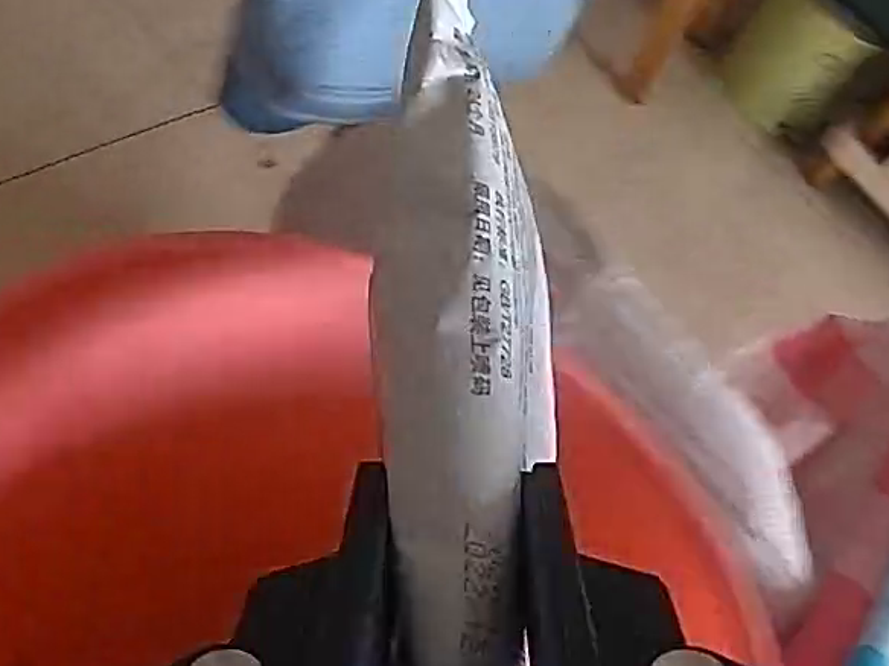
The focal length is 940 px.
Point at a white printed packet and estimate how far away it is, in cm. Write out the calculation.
Position in the image: (460, 291)
Edges: (382, 450), (554, 453)
Size in pixels = sqrt((554 - 382)**2 + (453 - 450)**2) = 172 px
Actual size ~ 2.0 cm
Depth = focal length * actual size / size in pixels = 940 * 2.0 / 172 = 10.9 cm
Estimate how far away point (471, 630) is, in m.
0.099
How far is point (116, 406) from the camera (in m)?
0.205
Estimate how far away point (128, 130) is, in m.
0.916
